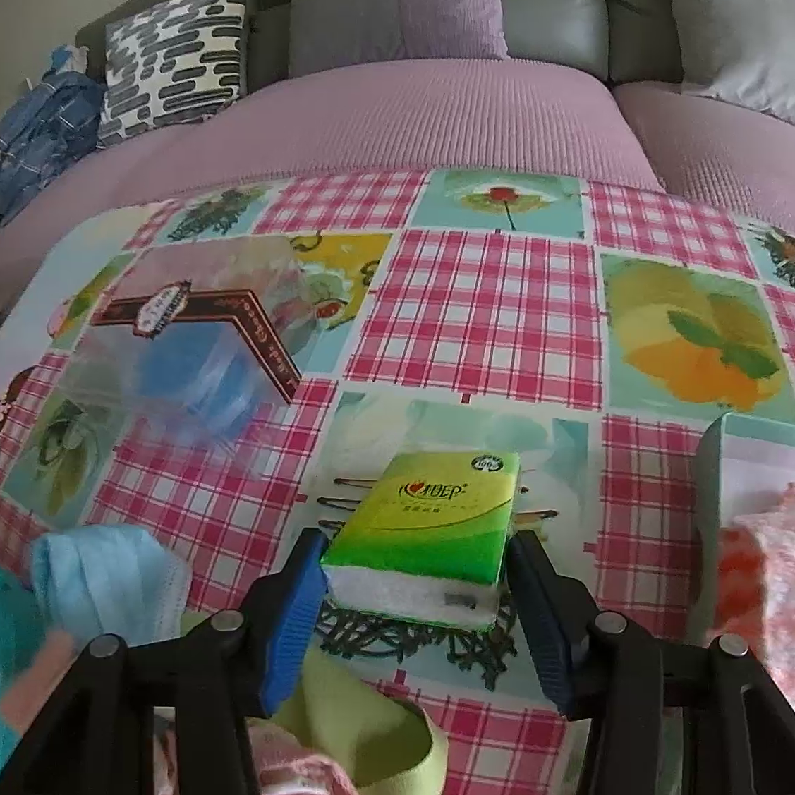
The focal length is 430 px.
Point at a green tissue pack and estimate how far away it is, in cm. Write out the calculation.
Location: (434, 512)
Endpoints: (350, 518), (505, 544)
Size in pixels = √((505 − 350)² + (544 − 518)²) = 157 px
Real size ≈ 4.3 cm
Depth = focal length × real size / size in pixels = 430 × 4.3 / 157 = 11.8 cm
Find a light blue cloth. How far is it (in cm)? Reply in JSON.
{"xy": [109, 583], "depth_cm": 11.6}
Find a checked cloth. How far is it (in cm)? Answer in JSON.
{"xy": [496, 307], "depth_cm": 21.8}
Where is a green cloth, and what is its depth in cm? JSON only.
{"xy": [363, 737], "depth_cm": 11.4}
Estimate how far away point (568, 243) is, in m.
0.241
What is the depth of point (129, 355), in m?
0.157
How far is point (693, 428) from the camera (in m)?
0.167
